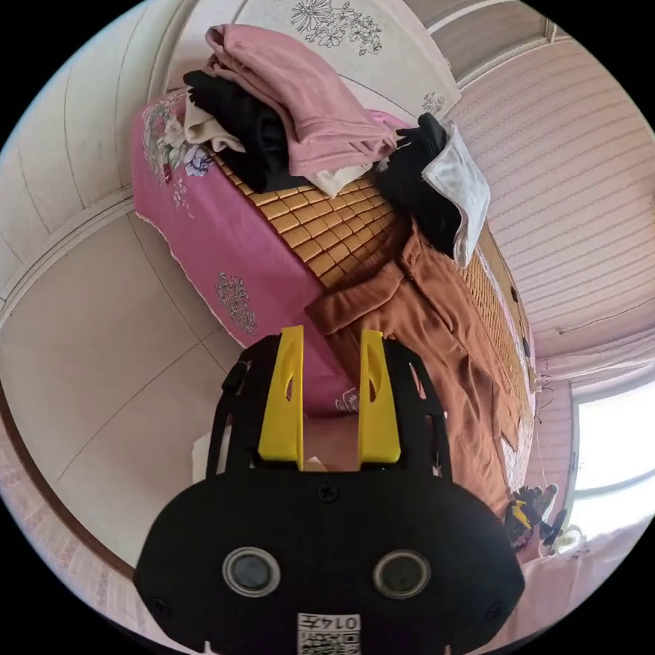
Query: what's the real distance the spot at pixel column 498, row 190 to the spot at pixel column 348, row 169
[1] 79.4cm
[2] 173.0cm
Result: [2]
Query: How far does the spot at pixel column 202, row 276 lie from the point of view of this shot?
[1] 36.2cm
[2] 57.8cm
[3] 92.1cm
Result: [1]
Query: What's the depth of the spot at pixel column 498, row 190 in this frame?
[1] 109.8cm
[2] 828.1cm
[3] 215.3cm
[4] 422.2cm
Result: [1]
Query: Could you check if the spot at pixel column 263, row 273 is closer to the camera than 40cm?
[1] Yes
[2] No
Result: [1]
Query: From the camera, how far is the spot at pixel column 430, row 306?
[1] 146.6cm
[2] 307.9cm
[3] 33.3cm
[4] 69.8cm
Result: [3]
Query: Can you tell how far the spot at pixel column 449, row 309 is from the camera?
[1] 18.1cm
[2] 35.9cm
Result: [2]
